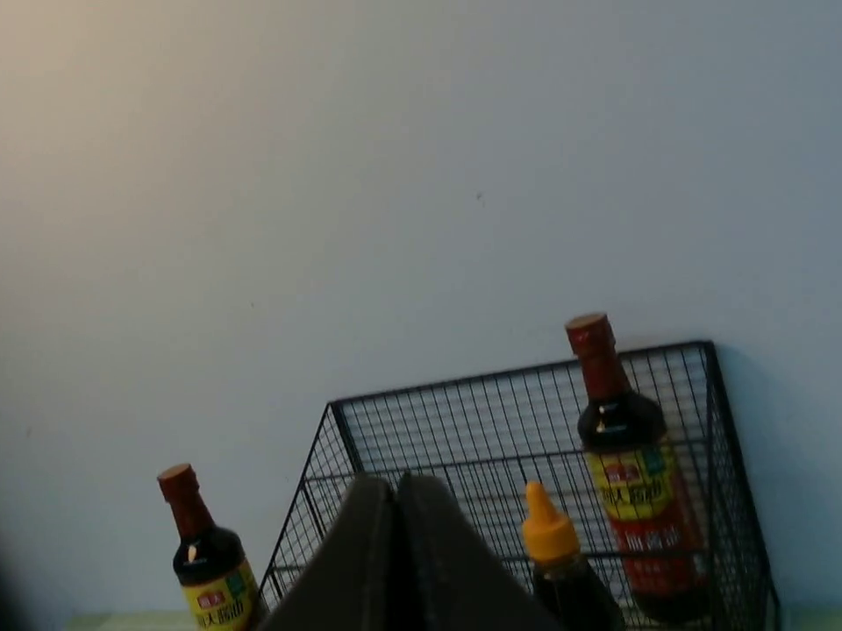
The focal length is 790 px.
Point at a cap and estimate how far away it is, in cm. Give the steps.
Pixel: (549, 528)
Opposite edges: (522, 528), (563, 514)
Size in the image = sqrt((563 - 522)^2 + (528 - 514)^2) = 43 px
Physical size ≈ 2.5 cm
Distance from the camera = focal length * physical size / size in the image = 790 * 2.5 / 43 = 45.9 cm
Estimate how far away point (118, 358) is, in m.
0.823
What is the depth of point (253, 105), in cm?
66.2
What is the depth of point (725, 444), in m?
0.589
